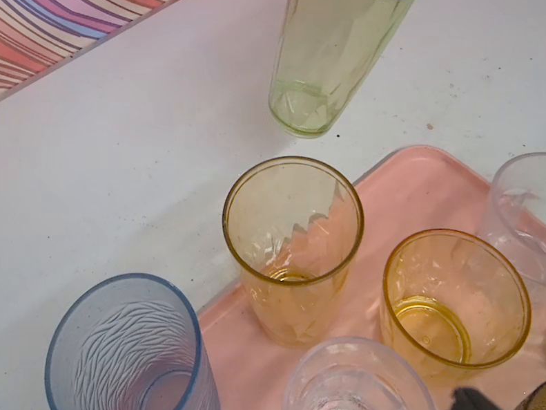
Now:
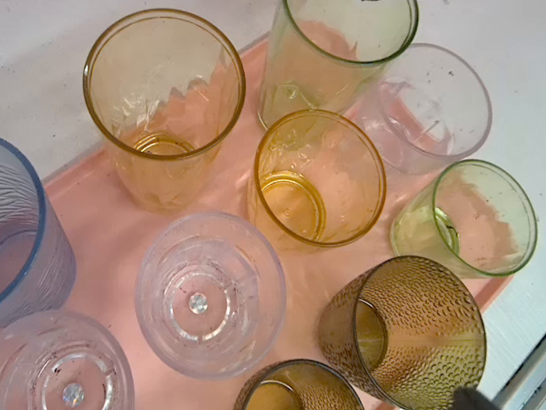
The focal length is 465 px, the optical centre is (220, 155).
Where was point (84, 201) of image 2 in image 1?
[224, 339]
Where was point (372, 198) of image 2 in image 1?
[516, 315]
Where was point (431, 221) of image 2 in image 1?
out of view
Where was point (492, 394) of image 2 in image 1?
out of view
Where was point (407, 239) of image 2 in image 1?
out of view
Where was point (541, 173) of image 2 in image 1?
out of view
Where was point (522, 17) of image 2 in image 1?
out of view
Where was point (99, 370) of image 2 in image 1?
out of view
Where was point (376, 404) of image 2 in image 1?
out of view
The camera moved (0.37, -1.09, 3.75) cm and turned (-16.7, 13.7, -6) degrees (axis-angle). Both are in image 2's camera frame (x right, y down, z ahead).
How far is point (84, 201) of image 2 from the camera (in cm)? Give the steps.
Same point in image 1: (224, 339)
Lens distortion: small, but non-square pixels can throw off triangulation
Depth: about 35.0 cm
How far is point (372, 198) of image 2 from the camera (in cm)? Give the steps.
Same point in image 1: (516, 315)
Lens distortion: small, but non-square pixels can throw off triangulation
Depth: about 29.6 cm
